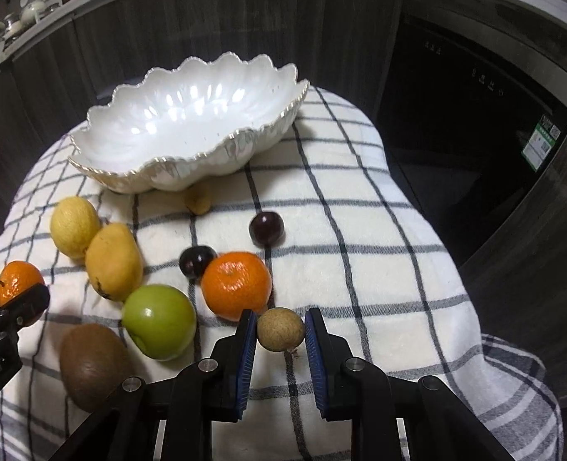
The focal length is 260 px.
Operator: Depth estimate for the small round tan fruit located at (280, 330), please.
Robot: 4.1 inches
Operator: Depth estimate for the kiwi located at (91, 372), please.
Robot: 3.8 inches
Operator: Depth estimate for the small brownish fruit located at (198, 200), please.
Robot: 8.4 inches
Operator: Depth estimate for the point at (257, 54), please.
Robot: 25.6 inches
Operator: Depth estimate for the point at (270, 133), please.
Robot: 8.5 inches
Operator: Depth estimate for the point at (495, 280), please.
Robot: 13.7 inches
